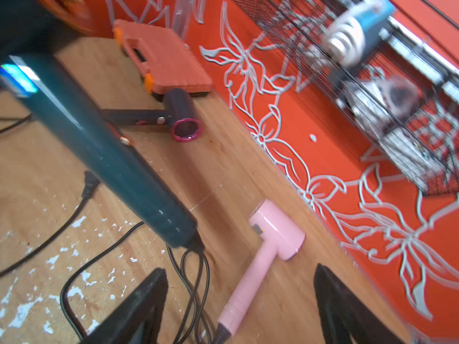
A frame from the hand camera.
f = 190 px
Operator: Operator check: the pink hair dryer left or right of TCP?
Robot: Right
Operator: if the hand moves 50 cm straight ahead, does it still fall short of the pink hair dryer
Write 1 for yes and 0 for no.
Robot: 0
